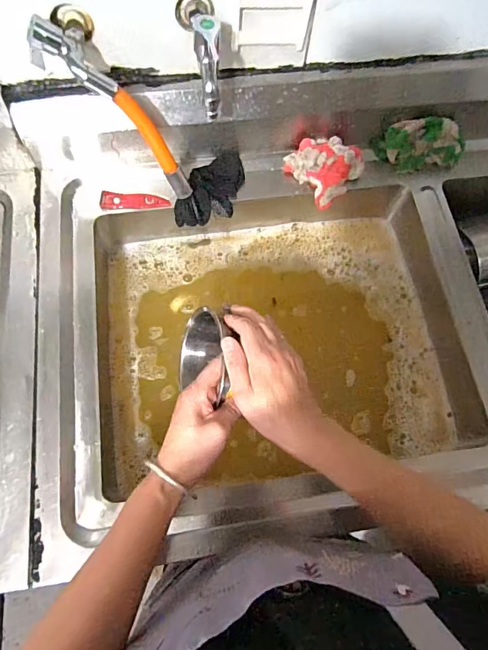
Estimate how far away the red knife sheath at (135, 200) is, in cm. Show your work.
Opposite edges: (99, 202), (170, 202)
Real size ≈ 11.1 cm
Size in pixels = 170 - 99 = 71 px
Focal length ≈ 420 px
Depth = focal length × real size / size in pixels = 420 × 11.1 / 71 = 65.7 cm
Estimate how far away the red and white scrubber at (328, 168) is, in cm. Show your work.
Opposite edges: (314, 198), (362, 153)
Real size ≈ 10.4 cm
Size in pixels = √((362 - 314)² + (198 - 153)²) = 66 px
Depth = focal length × real size / size in pixels = 420 × 10.4 / 66 = 66.2 cm
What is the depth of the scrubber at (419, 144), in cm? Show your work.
Opposite edges: (385, 144), (464, 144)
Real size ≈ 12.6 cm
Size in pixels = 464 - 385 = 79 px
Depth = focal length × real size / size in pixels = 420 × 12.6 / 79 = 67.0 cm
